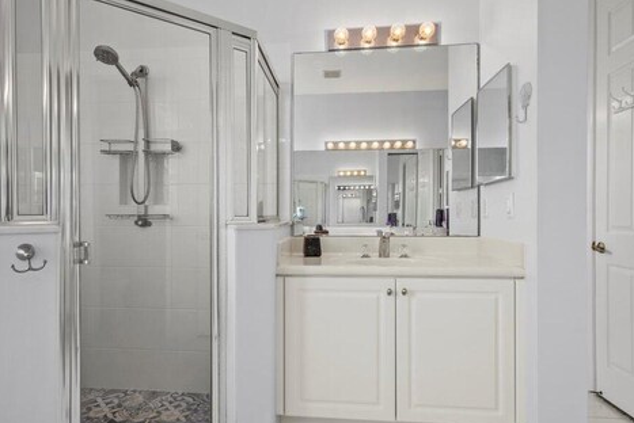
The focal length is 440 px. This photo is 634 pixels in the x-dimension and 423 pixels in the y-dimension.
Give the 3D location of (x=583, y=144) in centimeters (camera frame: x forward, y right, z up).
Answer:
(184, 105, 27)

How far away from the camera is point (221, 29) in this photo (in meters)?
1.84

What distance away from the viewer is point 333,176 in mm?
2742

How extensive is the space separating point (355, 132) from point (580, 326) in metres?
1.54

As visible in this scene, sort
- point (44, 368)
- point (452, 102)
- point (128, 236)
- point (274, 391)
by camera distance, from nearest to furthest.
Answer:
1. point (44, 368)
2. point (128, 236)
3. point (274, 391)
4. point (452, 102)

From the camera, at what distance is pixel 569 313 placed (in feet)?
6.03

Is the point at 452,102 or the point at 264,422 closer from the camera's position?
the point at 264,422

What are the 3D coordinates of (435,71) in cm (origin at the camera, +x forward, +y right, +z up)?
(270, 69, 83)

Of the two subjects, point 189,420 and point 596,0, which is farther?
point 596,0

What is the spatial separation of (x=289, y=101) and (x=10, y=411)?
2092 mm

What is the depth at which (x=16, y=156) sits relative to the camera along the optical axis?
52.6 inches

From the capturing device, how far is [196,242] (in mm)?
1785

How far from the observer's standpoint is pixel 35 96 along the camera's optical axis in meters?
1.38

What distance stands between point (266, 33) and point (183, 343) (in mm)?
1944

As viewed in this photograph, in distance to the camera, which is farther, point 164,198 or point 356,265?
point 356,265

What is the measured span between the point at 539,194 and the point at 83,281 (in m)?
1.76

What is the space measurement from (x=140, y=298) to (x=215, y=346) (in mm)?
359

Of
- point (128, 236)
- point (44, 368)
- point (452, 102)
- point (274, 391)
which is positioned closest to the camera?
point (44, 368)

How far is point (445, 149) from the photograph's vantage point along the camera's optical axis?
270 centimetres

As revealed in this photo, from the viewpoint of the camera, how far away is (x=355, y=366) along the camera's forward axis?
204 cm

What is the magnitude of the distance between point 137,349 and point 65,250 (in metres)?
0.49

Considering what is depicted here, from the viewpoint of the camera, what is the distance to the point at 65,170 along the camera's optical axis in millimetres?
1431

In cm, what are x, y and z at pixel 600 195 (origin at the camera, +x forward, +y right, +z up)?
(213, 130, 7)
